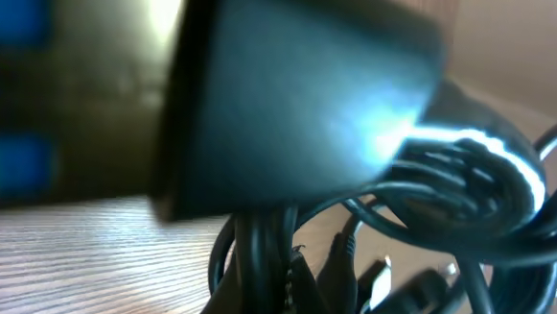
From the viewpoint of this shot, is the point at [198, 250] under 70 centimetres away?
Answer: Yep.
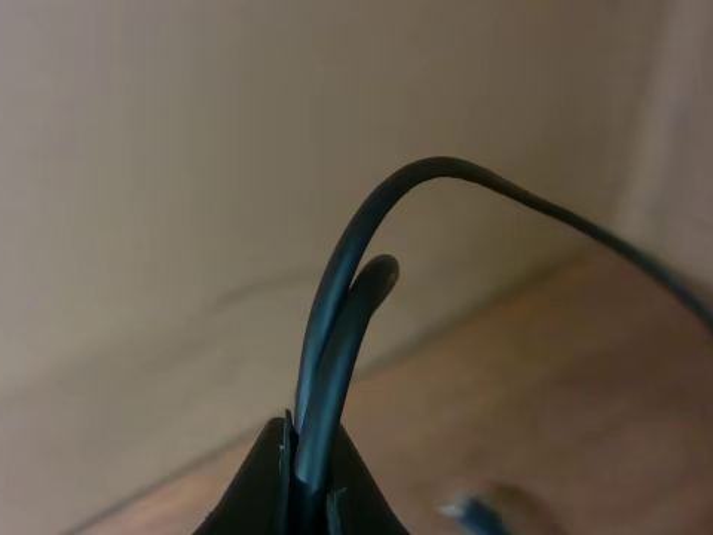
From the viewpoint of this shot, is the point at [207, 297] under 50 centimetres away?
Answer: Yep.
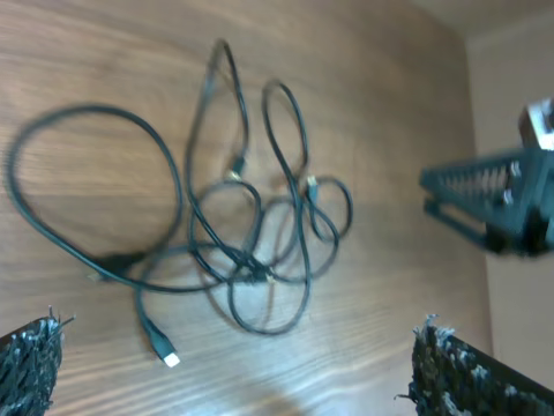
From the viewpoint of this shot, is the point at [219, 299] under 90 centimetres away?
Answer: Yep.
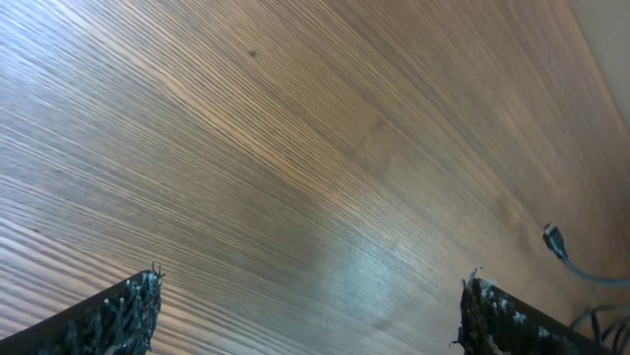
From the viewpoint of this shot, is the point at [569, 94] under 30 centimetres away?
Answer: Nope.
